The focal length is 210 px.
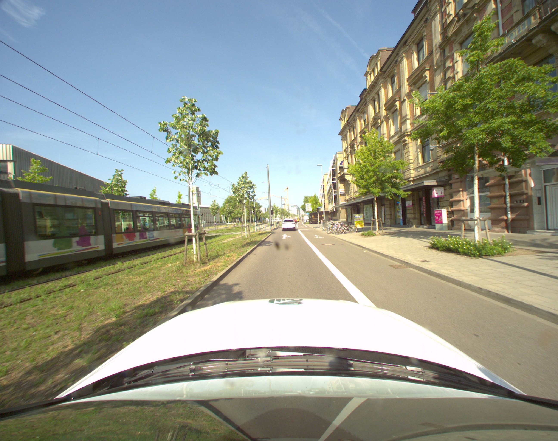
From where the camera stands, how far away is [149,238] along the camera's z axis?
43.3ft

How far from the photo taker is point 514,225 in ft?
34.5

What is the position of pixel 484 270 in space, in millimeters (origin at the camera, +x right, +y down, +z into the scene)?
(4855, 1206, 5018)

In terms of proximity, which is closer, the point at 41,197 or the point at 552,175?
the point at 41,197

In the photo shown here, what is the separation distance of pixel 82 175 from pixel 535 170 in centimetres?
8459

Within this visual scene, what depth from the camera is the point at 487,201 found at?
11942mm

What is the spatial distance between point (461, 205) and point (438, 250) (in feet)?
25.9

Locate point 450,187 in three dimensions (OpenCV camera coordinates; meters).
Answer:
(11.38, -2.12, 14.14)

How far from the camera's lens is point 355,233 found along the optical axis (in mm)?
17052

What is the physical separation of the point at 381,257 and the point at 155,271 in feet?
26.4

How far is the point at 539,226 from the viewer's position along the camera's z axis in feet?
32.6

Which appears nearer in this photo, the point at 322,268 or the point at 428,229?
the point at 322,268

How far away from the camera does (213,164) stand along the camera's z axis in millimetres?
7557

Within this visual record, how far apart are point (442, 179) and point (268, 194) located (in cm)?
2148

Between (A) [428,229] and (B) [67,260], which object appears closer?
(B) [67,260]

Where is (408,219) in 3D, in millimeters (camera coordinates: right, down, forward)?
(11345, 65, 18864)

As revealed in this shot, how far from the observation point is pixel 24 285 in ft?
20.4

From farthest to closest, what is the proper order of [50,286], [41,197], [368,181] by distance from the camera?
[368,181], [41,197], [50,286]

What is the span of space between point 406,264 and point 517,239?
230 inches

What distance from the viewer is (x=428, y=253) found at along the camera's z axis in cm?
740

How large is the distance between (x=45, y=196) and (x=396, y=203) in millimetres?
25032

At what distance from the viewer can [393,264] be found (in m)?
6.72

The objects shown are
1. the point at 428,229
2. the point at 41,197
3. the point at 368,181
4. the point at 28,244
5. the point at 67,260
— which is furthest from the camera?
the point at 428,229
